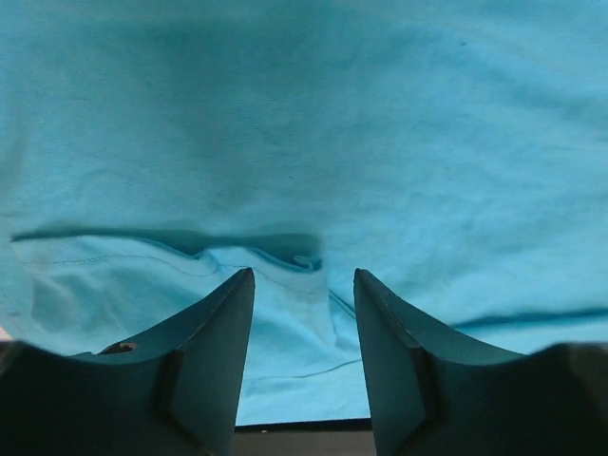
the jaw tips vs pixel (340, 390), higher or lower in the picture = higher
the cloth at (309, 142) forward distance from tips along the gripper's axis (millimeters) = 37
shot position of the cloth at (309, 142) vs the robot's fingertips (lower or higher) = higher
